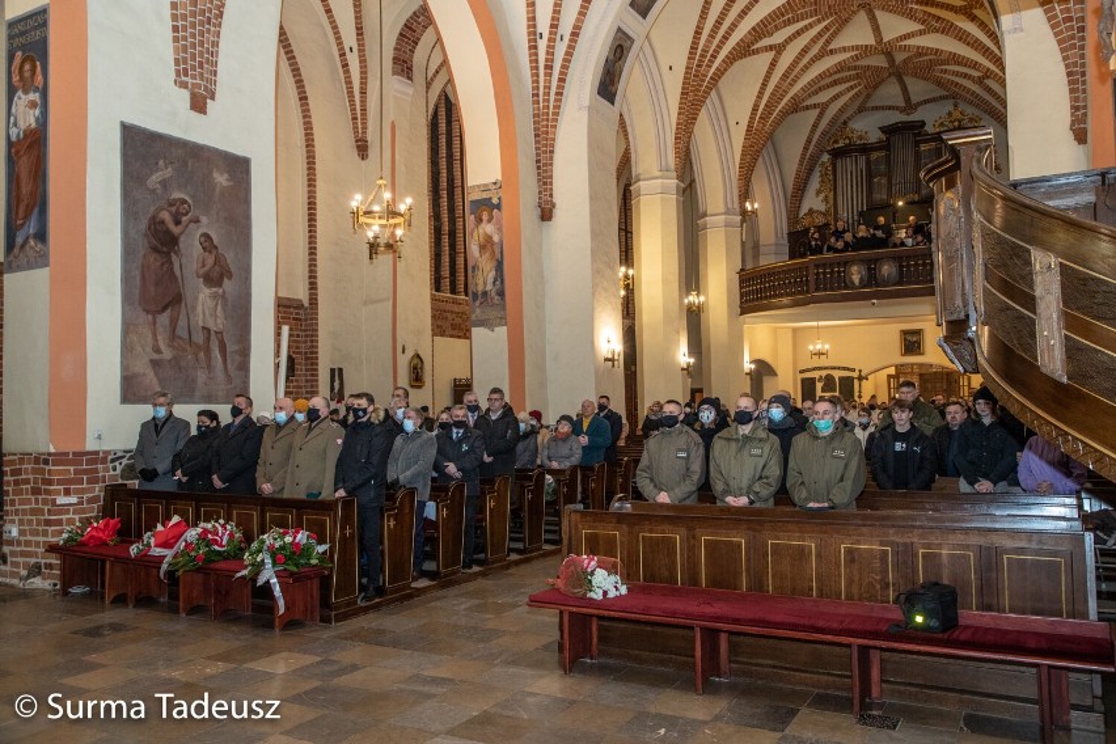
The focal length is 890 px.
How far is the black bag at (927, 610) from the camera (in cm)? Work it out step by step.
Edge pixels: (896, 602), (958, 602)
Actual size ≈ 30.6 cm
Apparent size = 958 − 896 = 62 px
Distance = focal length × actual size / apparent size = 890 × 30.6 / 62 = 439.3 cm
